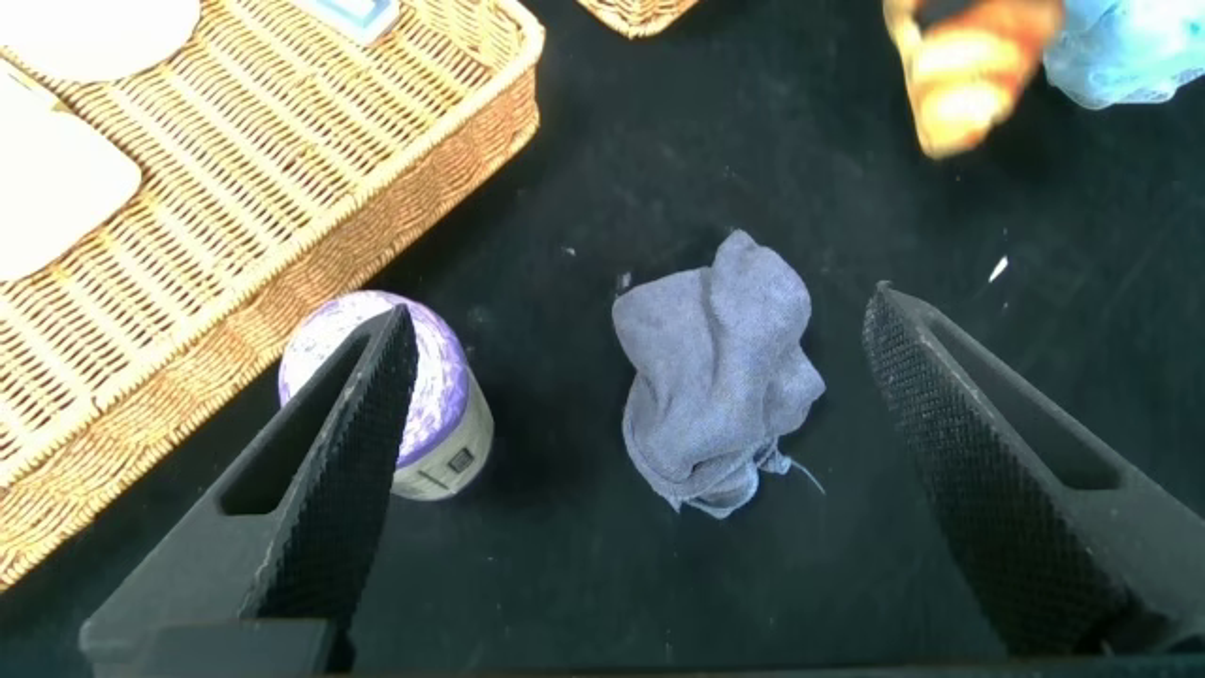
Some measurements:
The true width of the cloth is 89 millimeters.
Comparing the cloth and the roll, the smaller distance from the camera belongs to the roll.
